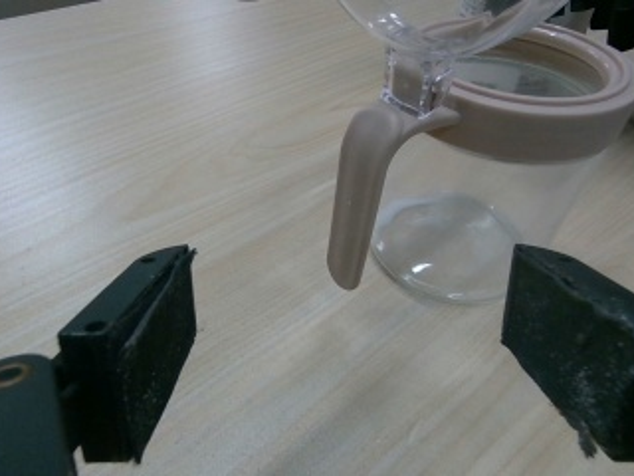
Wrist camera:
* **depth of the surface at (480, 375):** 16 cm.
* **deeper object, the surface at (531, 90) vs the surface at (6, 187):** The surface at (6, 187).
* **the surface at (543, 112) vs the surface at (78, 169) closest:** The surface at (543, 112).
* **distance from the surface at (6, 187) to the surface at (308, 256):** 17 cm.
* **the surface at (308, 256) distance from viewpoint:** 21 cm.
